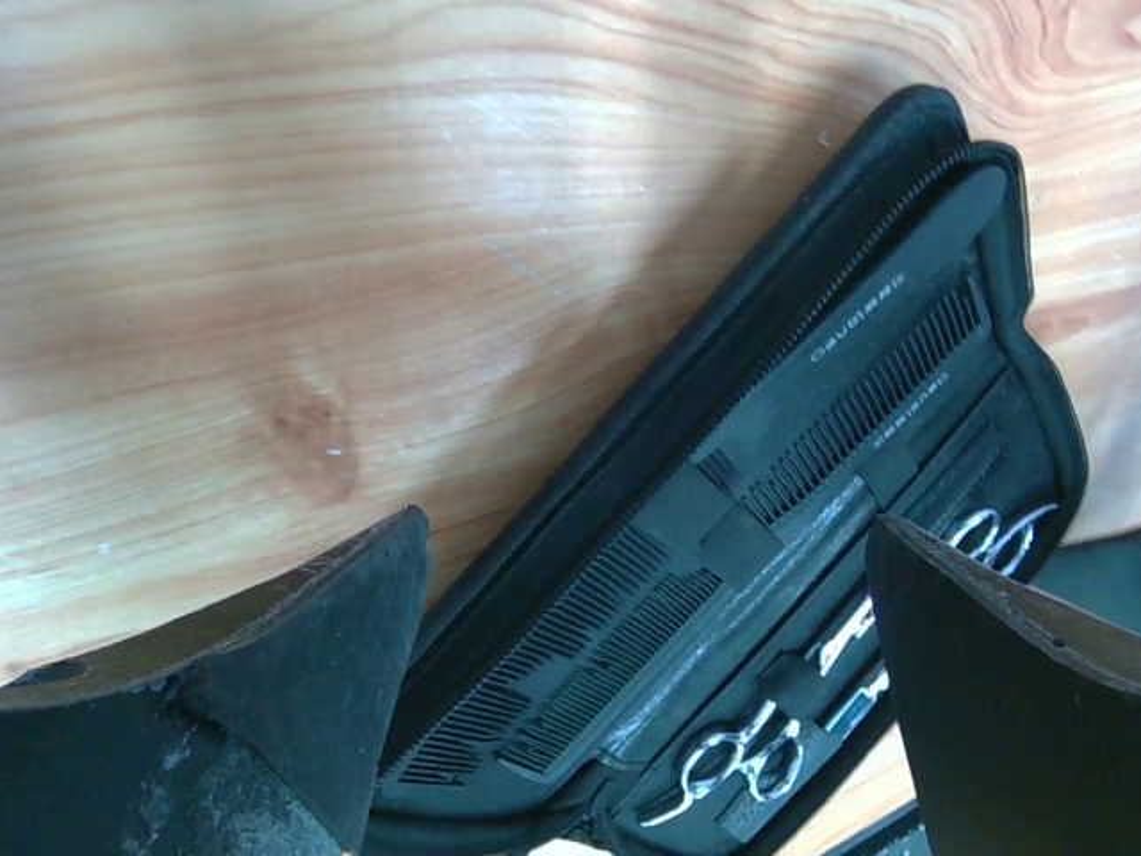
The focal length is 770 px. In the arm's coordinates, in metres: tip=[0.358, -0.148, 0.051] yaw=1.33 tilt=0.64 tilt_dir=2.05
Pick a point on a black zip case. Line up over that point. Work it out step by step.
Black zip case: at (853, 400)
Going straight down, the gripper lands at: (583, 459)
Error right in the picture ≈ 0.078 m
Error up in the picture ≈ -0.002 m
Picture right, in the arm's axes = (cos(yaw), sin(yaw)) = (cos(1.33), sin(1.33)) = (0.238, 0.971)
Picture up, in the arm's axes = (-sin(yaw), cos(yaw)) = (-0.971, 0.238)
Move = error right * picture right + error up * picture up = 0.078 * (0.238, 0.971) + (-0.002) * (-0.971, 0.238) = (0.021, 0.075) m
Target = tip + move = (0.358, -0.148) + (0.021, 0.075) = (0.379, -0.073) m
Distance to move = sqrt(0.021^2 + 0.075^2) = 0.078 m
Lined up before the move (within 0.02 m)? 0.078 >= 0.02, so no
